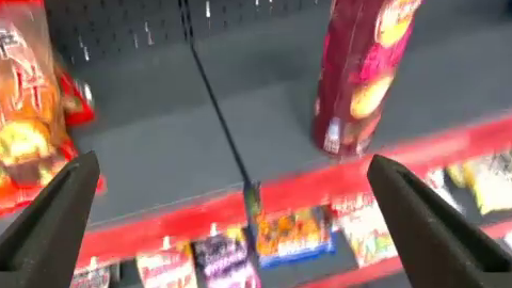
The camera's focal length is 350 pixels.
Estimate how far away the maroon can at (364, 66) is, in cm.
29.5
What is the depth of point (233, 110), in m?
0.446
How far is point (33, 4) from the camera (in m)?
0.366
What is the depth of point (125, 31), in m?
0.515
